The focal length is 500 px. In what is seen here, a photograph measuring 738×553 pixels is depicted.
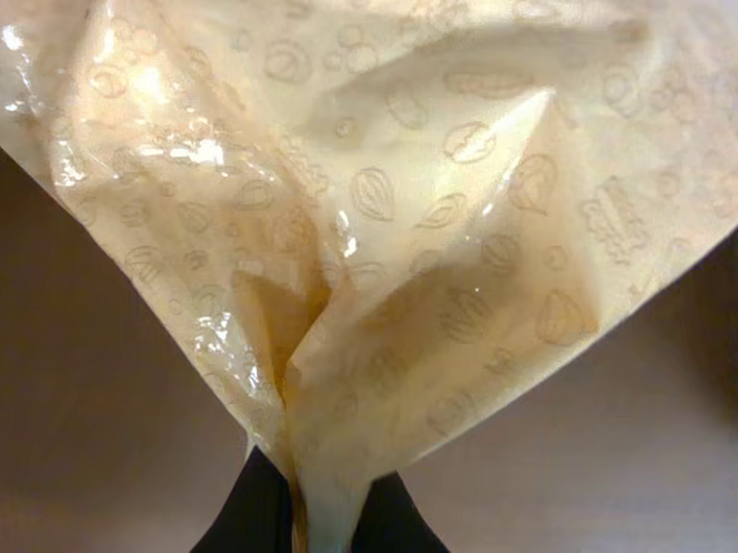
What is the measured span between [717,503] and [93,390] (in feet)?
1.541

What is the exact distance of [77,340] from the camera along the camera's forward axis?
377 millimetres

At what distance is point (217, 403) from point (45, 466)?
14.4 centimetres

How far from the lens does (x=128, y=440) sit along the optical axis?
0.370 m

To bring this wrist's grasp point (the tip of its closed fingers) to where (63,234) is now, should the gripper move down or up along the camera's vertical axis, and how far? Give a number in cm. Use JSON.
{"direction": "up", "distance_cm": 6.8}

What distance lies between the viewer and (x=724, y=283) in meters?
0.387

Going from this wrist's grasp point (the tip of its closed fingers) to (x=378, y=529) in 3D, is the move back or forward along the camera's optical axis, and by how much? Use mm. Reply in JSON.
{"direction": "back", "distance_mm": 28}

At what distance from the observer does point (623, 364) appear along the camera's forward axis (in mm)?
380

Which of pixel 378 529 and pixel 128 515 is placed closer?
pixel 378 529

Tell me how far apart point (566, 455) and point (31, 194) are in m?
0.464

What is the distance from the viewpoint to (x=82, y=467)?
36.7 centimetres

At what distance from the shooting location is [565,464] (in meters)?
0.372

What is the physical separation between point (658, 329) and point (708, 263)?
0.063 meters

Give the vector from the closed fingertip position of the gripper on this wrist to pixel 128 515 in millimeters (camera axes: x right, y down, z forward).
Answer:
(-175, 147, 270)

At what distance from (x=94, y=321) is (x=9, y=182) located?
0.454ft

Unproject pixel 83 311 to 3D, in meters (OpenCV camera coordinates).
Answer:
(-0.226, 0.027, 0.379)

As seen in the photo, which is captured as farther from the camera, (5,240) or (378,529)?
(5,240)

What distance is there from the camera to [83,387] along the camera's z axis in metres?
0.373

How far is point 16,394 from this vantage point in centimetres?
37.2

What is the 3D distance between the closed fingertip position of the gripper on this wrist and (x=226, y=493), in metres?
0.318

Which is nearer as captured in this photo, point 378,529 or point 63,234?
point 378,529

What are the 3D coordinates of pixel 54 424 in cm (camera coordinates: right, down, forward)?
(-24.5, 11.6, 37.0)

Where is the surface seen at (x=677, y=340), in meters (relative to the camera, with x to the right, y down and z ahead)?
(0.227, 0.047, 0.382)

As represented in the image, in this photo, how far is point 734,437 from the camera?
0.376 metres

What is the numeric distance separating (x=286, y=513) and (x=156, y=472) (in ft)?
1.147
